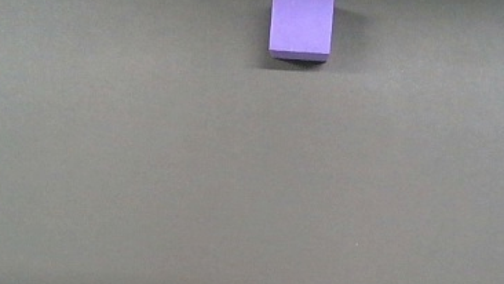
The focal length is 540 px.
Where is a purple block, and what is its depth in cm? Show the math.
Position in the image: (300, 33)
Endpoints: (272, 23), (331, 27)
Apparent size = √((331 - 272)² + (27 - 23)²) = 59 px
Actual size ≈ 5.9 cm
Distance = focal length × actual size / apparent size = 540 × 5.9 / 59 = 54.0 cm
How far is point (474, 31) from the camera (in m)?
0.571
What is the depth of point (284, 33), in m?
0.530
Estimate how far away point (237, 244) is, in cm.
62.1
